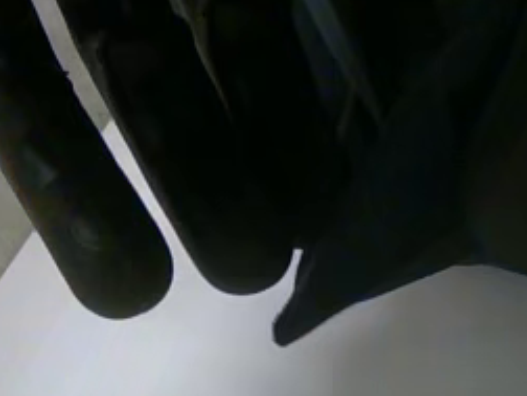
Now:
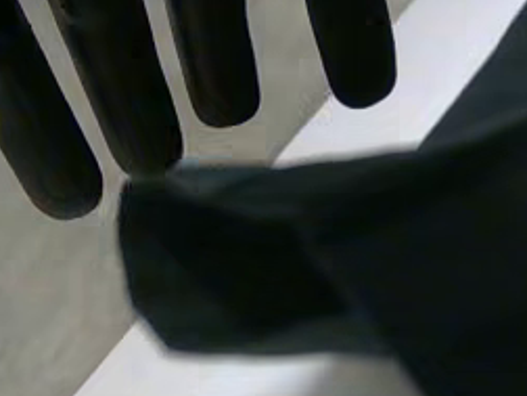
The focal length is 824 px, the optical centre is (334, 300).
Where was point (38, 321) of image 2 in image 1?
out of view
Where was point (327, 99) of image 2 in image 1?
hidden
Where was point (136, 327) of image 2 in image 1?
[7, 279]
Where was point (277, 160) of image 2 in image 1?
hidden
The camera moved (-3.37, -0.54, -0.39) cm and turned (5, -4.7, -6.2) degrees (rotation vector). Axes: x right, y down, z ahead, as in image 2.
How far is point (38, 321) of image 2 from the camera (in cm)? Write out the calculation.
Match in image 1: out of view, so can't triangulate
Depth ≈ 50.2 cm
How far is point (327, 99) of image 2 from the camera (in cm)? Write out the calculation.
Match in image 1: hidden, so can't triangulate
Depth ≈ 60.2 cm
